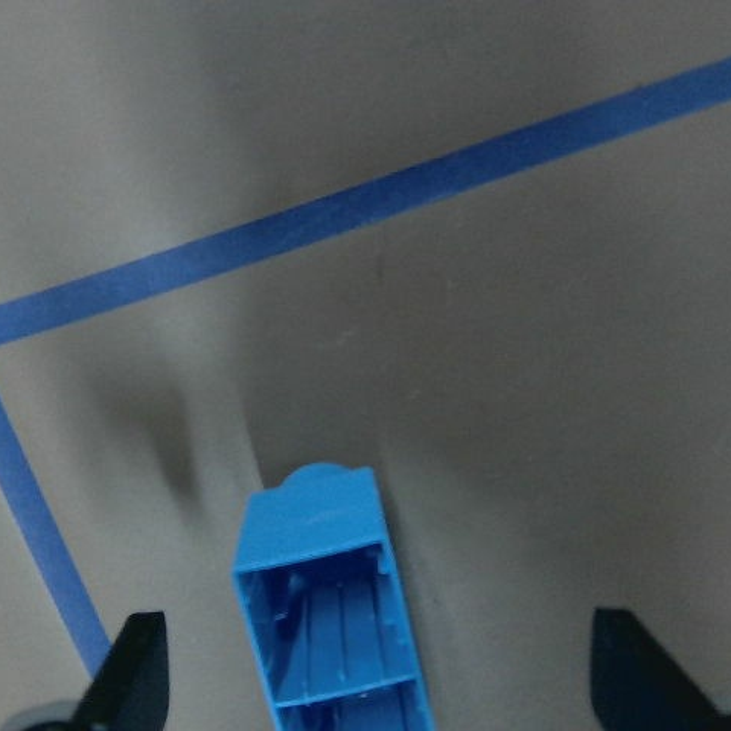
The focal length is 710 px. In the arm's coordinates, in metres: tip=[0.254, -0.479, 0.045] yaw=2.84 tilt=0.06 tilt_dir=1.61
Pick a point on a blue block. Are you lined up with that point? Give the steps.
Blue block: at (316, 574)
Going straight down, the gripper lands at: (383, 621)
Error right in the image ≈ -0.015 m
Error up in the image ≈ 0.004 m
Image right, in the arm's axes = (cos(yaw), sin(yaw)) = (cos(2.84), sin(2.84)) = (-0.955, 0.297)
Image up, in the arm's axes = (-sin(yaw), cos(yaw)) = (-0.297, -0.955)
Move = error right × image right + error up × image up = -0.015 × (-0.955, 0.297) + 0.004 × (-0.297, -0.955) = (0.013, -0.008) m
New position = tip + move = (0.254, -0.479) + (0.013, -0.008) = (0.267, -0.487) m
Distance to move = √(0.013² + (-0.008)²) = 0.015 m
Lined up (within 0.02 m)? 0.015 < 0.02, so yes
